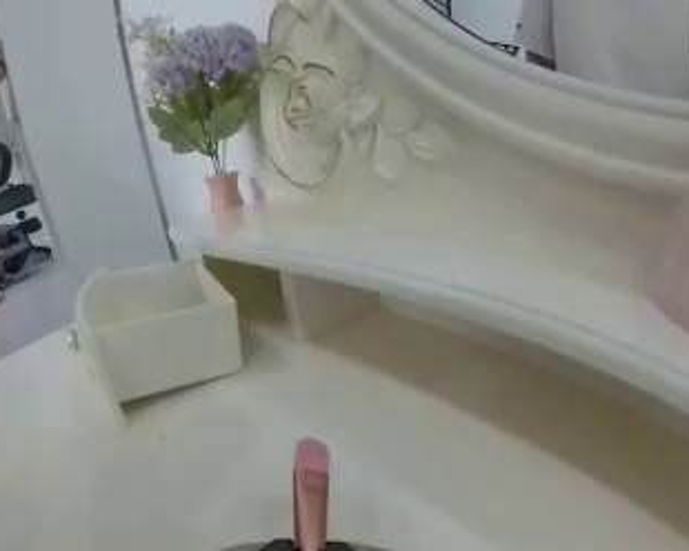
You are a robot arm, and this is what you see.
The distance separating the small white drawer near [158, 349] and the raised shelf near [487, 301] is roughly 21 centimetres.
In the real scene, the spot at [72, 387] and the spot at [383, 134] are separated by 35 centimetres, point to point.
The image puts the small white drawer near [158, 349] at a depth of 21 centimetres.
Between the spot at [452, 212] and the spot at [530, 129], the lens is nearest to the spot at [530, 129].
